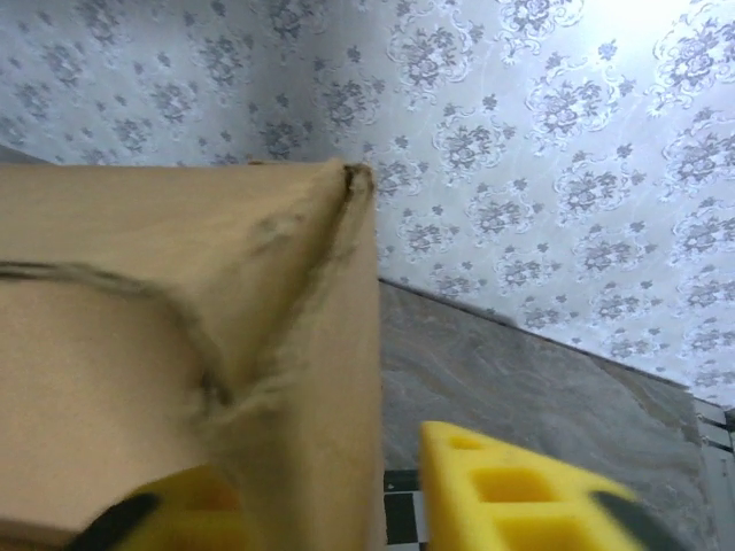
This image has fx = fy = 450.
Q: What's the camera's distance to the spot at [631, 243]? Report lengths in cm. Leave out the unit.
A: 43.0
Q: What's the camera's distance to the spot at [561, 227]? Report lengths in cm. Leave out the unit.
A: 43.8
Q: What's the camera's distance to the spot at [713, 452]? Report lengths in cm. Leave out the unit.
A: 56.0
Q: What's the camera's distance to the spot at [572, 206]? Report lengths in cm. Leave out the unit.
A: 41.5
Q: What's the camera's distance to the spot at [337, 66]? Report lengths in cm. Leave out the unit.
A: 37.1
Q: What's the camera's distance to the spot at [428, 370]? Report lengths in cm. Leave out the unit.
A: 52.0
